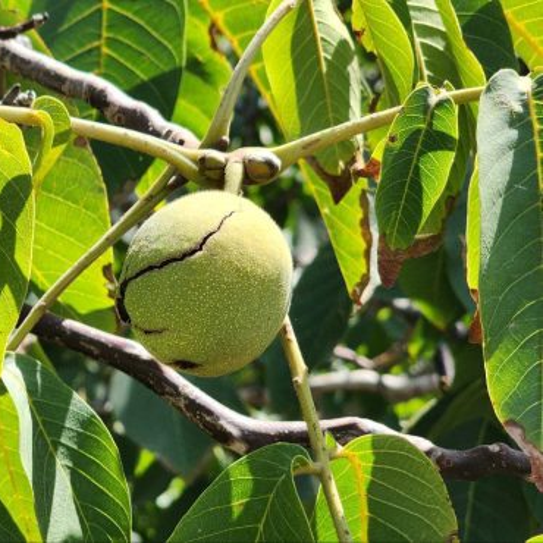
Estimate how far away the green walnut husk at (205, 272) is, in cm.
48.0
